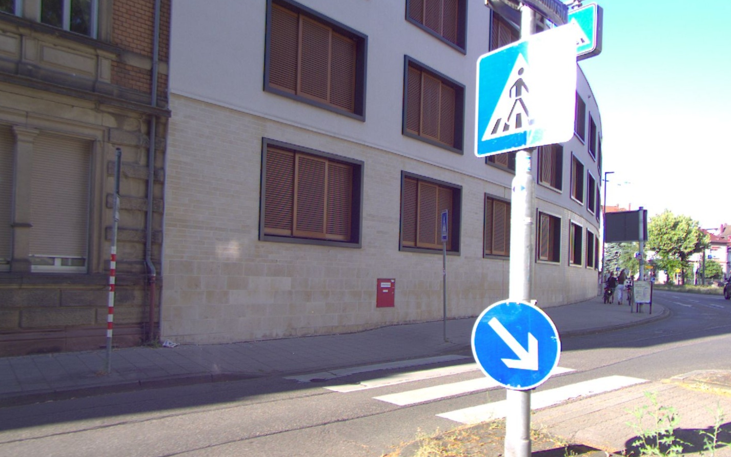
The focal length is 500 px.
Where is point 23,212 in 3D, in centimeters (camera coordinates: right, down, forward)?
(-532, -26, 749)

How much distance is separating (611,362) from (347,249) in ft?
19.9

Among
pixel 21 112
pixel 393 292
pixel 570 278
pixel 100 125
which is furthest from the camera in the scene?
pixel 570 278

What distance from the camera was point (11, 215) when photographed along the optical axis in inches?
290

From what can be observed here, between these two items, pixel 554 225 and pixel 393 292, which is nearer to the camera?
pixel 393 292

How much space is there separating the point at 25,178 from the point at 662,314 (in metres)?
20.9

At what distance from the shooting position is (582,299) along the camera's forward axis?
989 inches

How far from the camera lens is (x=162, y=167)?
8957 millimetres

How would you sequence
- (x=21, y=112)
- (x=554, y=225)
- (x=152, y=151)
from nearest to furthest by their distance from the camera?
1. (x=21, y=112)
2. (x=152, y=151)
3. (x=554, y=225)

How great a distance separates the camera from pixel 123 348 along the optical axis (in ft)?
26.0

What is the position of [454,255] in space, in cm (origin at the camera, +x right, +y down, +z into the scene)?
(271, 80, 1574)

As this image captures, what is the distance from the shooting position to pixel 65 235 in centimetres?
809

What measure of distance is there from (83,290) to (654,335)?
12.5 m

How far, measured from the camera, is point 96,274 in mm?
6618

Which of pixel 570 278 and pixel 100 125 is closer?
pixel 100 125

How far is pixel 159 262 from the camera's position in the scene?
8.83 metres

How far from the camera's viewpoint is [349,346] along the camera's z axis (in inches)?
386

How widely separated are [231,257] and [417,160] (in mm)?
6488

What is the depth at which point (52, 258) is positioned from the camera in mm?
7954

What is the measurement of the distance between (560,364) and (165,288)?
22.5ft

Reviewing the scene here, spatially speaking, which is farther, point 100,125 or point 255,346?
point 255,346

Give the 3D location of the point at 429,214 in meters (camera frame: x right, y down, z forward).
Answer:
(1.84, -0.39, 15.04)

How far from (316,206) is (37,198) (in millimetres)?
5722
